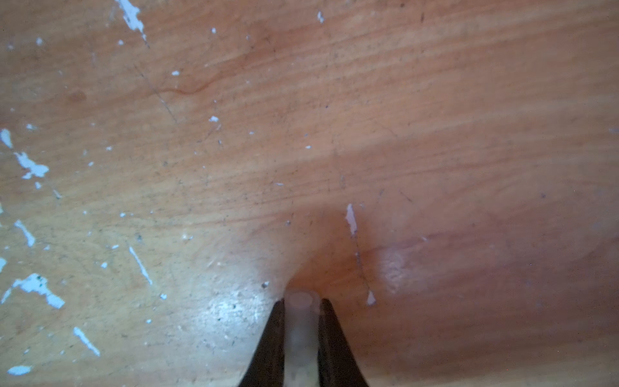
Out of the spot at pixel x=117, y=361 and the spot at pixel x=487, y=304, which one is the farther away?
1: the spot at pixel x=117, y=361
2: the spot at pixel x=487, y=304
1
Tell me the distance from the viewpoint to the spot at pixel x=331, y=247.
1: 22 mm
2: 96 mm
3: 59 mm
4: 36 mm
2
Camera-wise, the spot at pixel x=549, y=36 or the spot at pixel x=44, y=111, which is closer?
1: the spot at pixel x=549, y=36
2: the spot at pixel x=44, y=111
1
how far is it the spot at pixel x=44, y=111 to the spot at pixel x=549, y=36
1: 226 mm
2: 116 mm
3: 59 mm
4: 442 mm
1
